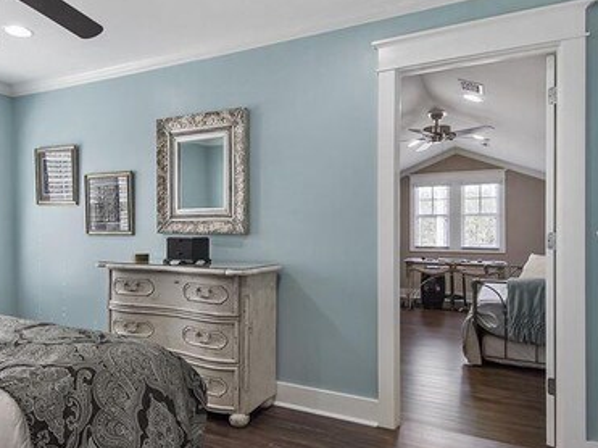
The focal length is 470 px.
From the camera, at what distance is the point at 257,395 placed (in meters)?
2.85

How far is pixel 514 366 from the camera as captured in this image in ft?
13.8

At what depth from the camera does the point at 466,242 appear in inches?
322

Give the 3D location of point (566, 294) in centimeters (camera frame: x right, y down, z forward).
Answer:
(130, 35, 250)

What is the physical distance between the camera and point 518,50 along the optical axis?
8.58 feet

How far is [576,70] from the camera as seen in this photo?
2489 mm

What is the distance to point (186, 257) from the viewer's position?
9.97 ft

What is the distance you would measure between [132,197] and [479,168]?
6.26 meters

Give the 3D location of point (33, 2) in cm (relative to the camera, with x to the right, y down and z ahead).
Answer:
(-110, -91, 180)

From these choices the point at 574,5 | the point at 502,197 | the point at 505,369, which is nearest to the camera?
the point at 574,5

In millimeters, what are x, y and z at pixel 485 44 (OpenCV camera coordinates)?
(979, -960, 2655)

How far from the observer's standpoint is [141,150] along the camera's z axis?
3.59m

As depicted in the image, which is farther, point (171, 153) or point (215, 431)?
point (171, 153)

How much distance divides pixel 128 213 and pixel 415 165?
6032 mm

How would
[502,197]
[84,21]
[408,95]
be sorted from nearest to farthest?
1. [84,21]
2. [408,95]
3. [502,197]

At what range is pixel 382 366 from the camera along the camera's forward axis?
2.83 m

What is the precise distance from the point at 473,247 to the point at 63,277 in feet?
21.3

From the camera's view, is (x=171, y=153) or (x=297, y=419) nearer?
(x=297, y=419)

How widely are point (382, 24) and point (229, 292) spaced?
184 cm

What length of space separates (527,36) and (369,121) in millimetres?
876

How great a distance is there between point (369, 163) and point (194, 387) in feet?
5.56

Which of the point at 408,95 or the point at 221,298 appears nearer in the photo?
the point at 221,298

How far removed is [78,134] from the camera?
3.84m
